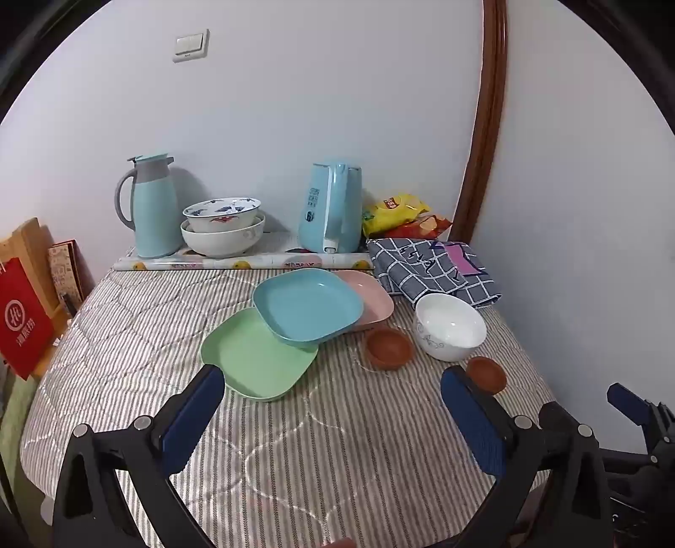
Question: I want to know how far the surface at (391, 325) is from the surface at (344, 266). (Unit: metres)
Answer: 0.173 m

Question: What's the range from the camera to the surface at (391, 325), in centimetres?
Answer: Estimated at 42.7 cm.

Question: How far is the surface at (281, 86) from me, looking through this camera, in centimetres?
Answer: I'd estimate 46.1 cm.

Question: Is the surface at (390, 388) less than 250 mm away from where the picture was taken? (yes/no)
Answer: No

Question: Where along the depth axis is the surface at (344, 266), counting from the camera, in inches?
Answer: It's roughly 21.2 in from the lens.

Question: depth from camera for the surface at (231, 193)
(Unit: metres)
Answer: About 0.596 m.

